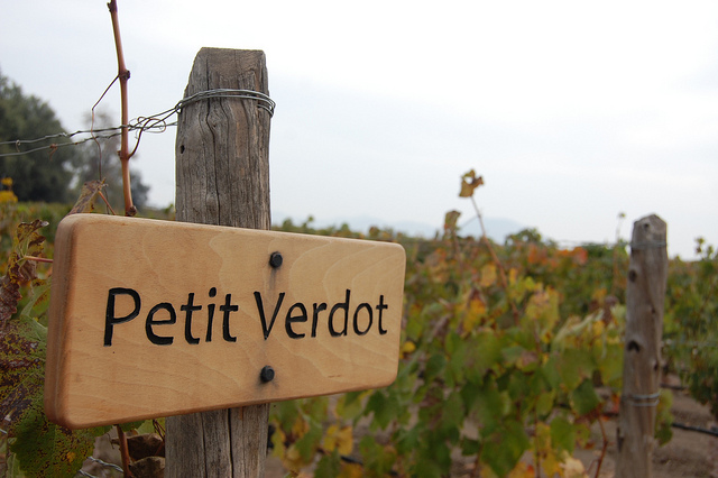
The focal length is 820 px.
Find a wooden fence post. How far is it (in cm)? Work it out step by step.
Location: (233, 203)
Opposite edges: (217, 476), (227, 52)
Size in pixels = sqrt((227 - 217)**2 + (476 - 52)**2) = 424 px
Real size ~ 44.0 cm
Depth = focal length * real size / size in pixels = 820 * 44.0 / 424 = 85.1 cm
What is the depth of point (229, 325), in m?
0.779
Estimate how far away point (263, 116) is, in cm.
87.8
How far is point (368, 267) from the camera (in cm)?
90.2
